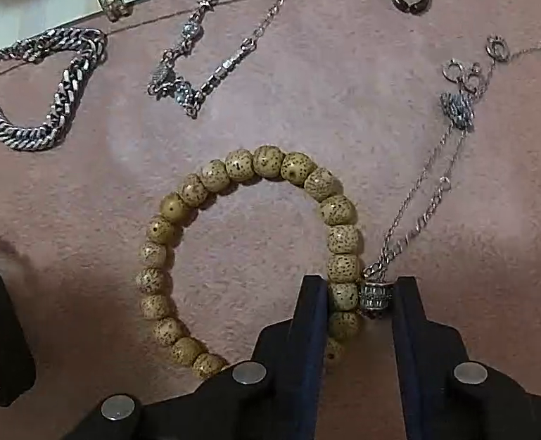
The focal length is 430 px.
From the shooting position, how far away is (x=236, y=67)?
13.9cm

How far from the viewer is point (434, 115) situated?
126 millimetres

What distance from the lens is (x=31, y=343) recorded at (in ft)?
0.51

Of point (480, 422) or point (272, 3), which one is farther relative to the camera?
point (272, 3)

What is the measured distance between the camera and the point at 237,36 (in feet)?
0.46

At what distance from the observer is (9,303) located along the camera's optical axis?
142mm

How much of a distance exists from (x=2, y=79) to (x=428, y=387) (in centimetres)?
19.9

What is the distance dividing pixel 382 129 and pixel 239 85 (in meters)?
0.05

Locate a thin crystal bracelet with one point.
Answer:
(192,30)

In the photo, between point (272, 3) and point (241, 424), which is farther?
point (272, 3)

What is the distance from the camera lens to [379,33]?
130mm

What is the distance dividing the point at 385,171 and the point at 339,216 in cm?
2.0

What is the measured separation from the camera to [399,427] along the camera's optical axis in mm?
127

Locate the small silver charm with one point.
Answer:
(377, 299)

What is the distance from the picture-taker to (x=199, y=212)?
14.1 centimetres

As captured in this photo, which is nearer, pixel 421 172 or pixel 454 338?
pixel 454 338

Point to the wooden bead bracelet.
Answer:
(249,257)

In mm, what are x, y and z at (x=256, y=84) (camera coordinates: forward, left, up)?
(138, 5, 44)

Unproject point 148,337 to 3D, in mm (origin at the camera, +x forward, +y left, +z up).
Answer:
(144, 43, -41)

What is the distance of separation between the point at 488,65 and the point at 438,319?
85 mm

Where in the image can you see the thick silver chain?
(38, 95)
